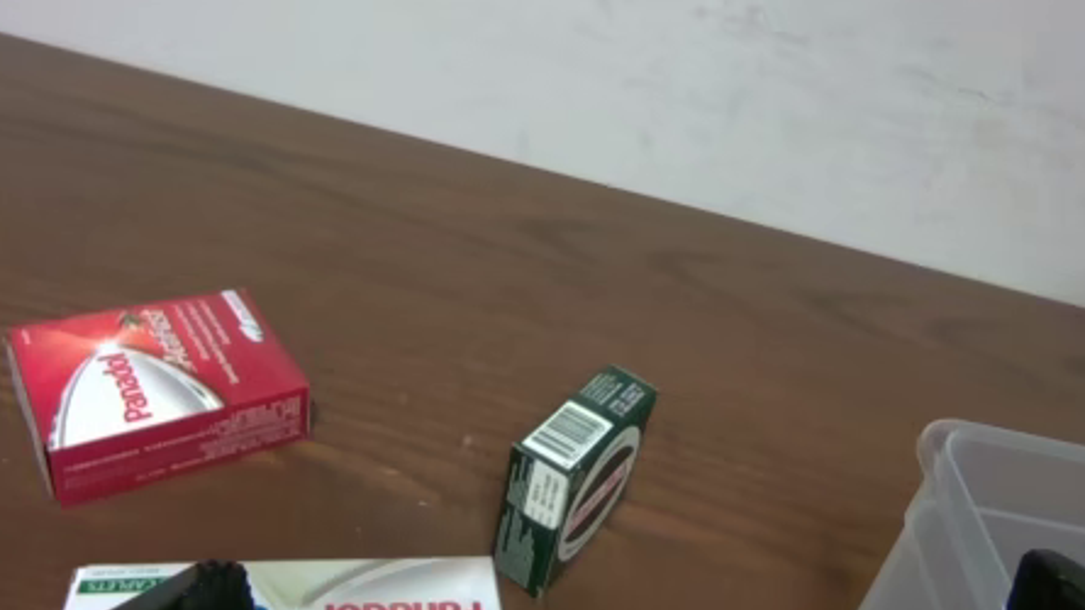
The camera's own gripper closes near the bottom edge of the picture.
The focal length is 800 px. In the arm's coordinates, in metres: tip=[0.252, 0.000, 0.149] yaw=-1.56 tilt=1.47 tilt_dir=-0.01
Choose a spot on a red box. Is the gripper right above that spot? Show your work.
Red box: pixel (159, 384)
Going straight down, the gripper lands: below the picture
Error right in the picture: about -0.135 m
Error up in the picture: about 0.168 m
Picture right, in the arm's axes = (cos(yaw), sin(yaw)) = (cos(-1.56), sin(-1.56)) = (0.011, -1.000)
Picture up, in the arm's axes = (-sin(yaw), cos(yaw)) = (1.000, 0.011)
Move = error right * picture right + error up * picture up = -0.135 * (0.011, -1.000) + 0.168 * (1.000, 0.011) = (0.167, 0.137) m
Goal = tip + move = (0.252, 0.000) + (0.167, 0.137) = (0.419, 0.137) m
Distance to move = sqrt(0.167^2 + 0.137^2) = 0.216 m
Lined up (within 0.02 m)? 0.216 >= 0.02, so no
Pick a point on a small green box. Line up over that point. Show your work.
Small green box: pixel (571, 459)
Going straight down, the gripper lands: below the picture
Error right in the picture: about 0.013 m
Error up in the picture: about 0.134 m
Picture right, in the arm's axes = (cos(yaw), sin(yaw)) = (cos(-1.56), sin(-1.56)) = (0.011, -1.000)
Picture up, in the arm's axes = (-sin(yaw), cos(yaw)) = (1.000, 0.011)
Move = error right * picture right + error up * picture up = 0.013 * (0.011, -1.000) + 0.134 * (1.000, 0.011) = (0.134, -0.012) m
Goal = tip + move = (0.252, 0.000) + (0.134, -0.012) = (0.386, -0.012) m
Distance to move = sqrt(0.134^2 + (-0.012)^2) = 0.135 m
Lined up before moving (within 0.02 m)? 0.135 >= 0.02, so no
